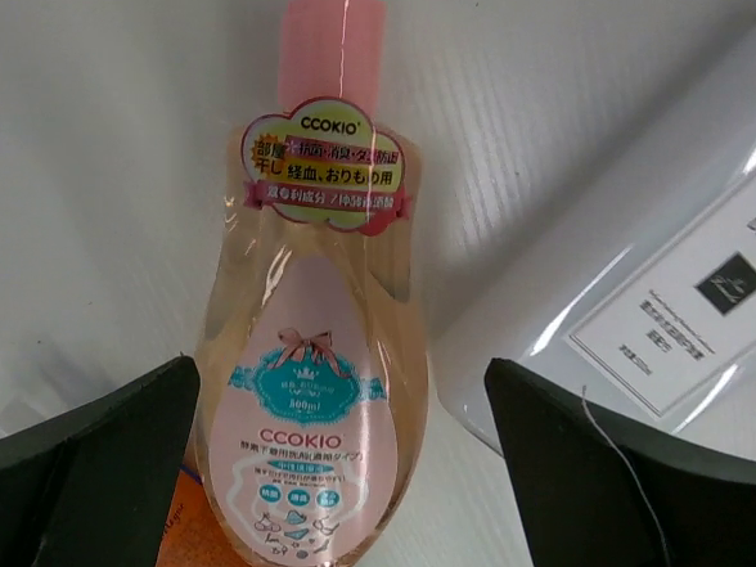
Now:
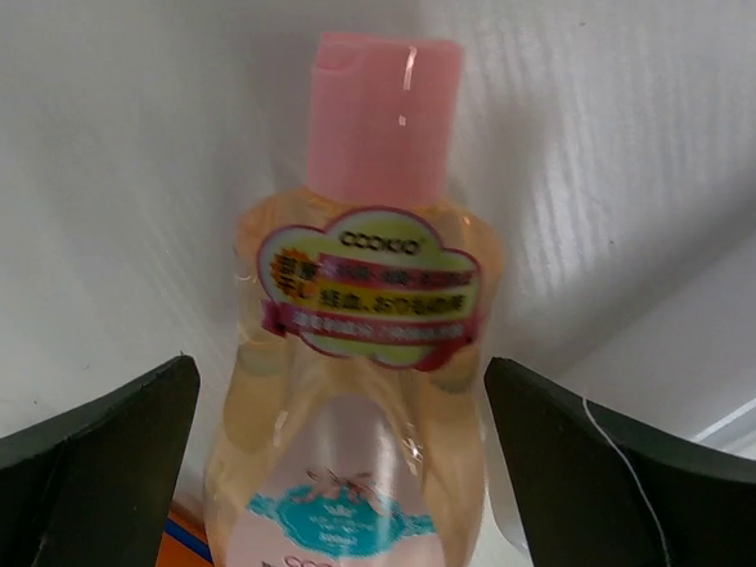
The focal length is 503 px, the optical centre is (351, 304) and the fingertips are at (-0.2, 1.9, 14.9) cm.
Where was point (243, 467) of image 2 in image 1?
[225, 346]
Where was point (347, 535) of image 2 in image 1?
[312, 400]
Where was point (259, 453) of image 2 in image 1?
[238, 327]
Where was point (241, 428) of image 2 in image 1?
[223, 312]
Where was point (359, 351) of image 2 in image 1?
[317, 216]
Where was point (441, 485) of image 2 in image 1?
[387, 347]
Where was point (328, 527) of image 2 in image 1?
[296, 392]
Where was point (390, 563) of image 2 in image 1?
[348, 431]
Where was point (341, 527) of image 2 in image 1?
[307, 392]
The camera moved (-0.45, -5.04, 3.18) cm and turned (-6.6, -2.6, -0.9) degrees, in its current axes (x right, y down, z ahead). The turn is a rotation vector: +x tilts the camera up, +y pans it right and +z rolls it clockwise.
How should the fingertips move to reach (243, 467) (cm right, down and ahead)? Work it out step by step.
In image 1: (225, 346)
Lens distortion: small
Without the rotation = (225, 346) rotated by (6.6, 2.6, 0.9) degrees = (249, 286)
Disparity in y = 286 - 467 = -181 px
Pixels from centre = 286 - 304 = -18 px
Depth = (focal length * move down - pixels from centre * move ahead) / disparity = (503 * (-5.04) - (-18) * 3.18) / (-181) = (-2535.12 - (-57.24)) / (-181) = -2477.88 / (-181) = 13.7 cm
Right of the camera = (x - centre x) * depth / focal length = (243 - 351) * 13.7 / 503 = -2.9 cm
Down from the camera = (y - centre y) * depth / focal length = (467 - 304) * 13.7 / 503 = 4.4 cm
From the fingertips = (right, down, depth) - fingertips = (-2.9, 4.4, 13.7) - (-0.2, 1.9, 14.9) = (-2.7, 2.5, -1.2) cm
If I closed now, would that point be between the fingertips? maybe
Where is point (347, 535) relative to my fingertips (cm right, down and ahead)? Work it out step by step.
In image 1: (312, 400)
Lens distortion: small
Without the rotation = (312, 400) rotated by (6.6, 2.6, 0.9) degrees = (334, 340)
Disparity in y = 340 - 535 = -195 px
Pixels from centre = 340 - 304 = 36 px
Depth = (focal length * move down - pixels from centre * move ahead) / disparity = (503 * (-5.04) - 36 * 3.18) / (-195) = (-2535.12 - 114.48) / (-195) = -2649.6 / (-195) = 13.6 cm
Right of the camera = (x - centre x) * depth / focal length = (347 - 351) * 13.6 / 503 = -0.1 cm
Down from the camera = (y - centre y) * depth / focal length = (535 - 304) * 13.6 / 503 = 6.2 cm
From the fingertips = (right, down, depth) - fingertips = (-0.1, 6.2, 13.6) - (-0.2, 1.9, 14.9) = (0.1, 4.3, -1.3) cm
If I closed now, would that point be between the fingertips? no
